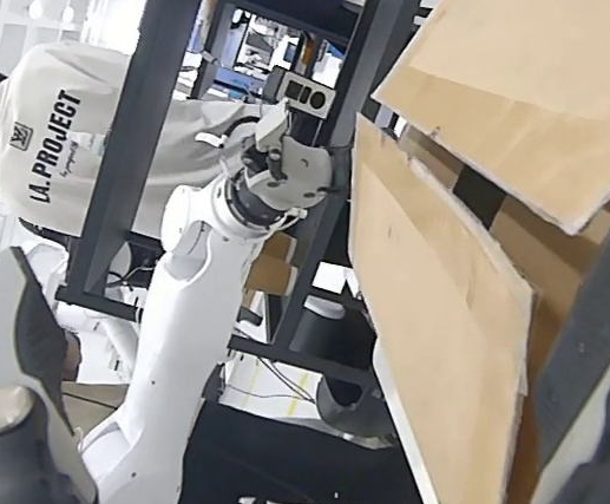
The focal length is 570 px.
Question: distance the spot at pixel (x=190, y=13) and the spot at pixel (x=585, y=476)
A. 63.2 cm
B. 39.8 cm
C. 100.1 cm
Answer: C. 100.1 cm

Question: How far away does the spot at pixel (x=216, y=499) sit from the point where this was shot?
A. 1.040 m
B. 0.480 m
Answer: A. 1.040 m

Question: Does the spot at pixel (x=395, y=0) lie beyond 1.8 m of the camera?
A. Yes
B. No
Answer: B. No

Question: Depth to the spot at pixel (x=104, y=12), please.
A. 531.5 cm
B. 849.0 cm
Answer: A. 531.5 cm

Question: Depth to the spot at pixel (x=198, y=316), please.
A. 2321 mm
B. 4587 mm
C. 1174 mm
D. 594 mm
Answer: D. 594 mm

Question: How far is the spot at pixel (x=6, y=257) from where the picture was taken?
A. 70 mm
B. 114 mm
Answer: B. 114 mm

